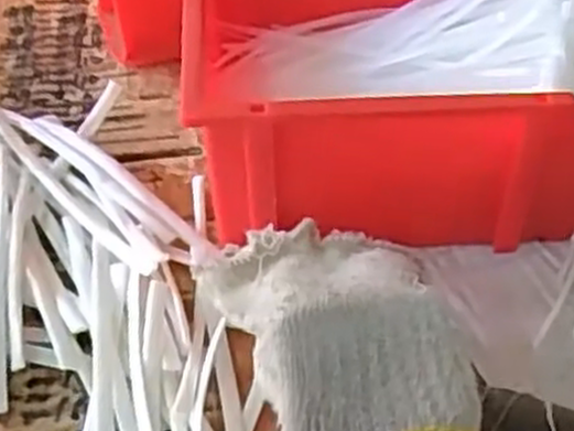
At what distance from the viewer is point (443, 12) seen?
19.79 inches

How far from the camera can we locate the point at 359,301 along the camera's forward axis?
0.34m

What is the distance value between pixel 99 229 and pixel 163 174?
7.2 cm

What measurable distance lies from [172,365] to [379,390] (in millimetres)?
152

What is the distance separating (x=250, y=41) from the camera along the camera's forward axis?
0.53 metres

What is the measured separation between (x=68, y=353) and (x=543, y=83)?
10.84 inches

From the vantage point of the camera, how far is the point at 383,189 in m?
0.46

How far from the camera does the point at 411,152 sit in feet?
1.47

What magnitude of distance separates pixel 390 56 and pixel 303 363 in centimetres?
23.6

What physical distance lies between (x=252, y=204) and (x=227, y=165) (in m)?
0.03

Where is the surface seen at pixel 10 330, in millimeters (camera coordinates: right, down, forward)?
(-138, 58, 451)

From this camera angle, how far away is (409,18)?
0.51m

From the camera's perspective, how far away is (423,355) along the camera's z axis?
0.32 metres

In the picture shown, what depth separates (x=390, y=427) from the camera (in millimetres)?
302

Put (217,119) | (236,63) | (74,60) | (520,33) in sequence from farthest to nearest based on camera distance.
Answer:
(74,60) > (236,63) > (520,33) > (217,119)

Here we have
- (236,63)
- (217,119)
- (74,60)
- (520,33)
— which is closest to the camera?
(217,119)

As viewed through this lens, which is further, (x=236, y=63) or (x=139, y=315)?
(x=236, y=63)

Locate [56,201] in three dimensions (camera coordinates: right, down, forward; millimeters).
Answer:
(-131, -7, 516)

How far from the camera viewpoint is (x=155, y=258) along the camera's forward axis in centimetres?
46.5

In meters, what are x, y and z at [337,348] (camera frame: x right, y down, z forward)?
(0.019, 0.050, 0.324)

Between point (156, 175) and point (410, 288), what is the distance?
9.74 inches

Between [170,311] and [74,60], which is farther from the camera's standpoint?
[74,60]

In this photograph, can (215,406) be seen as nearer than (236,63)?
Yes
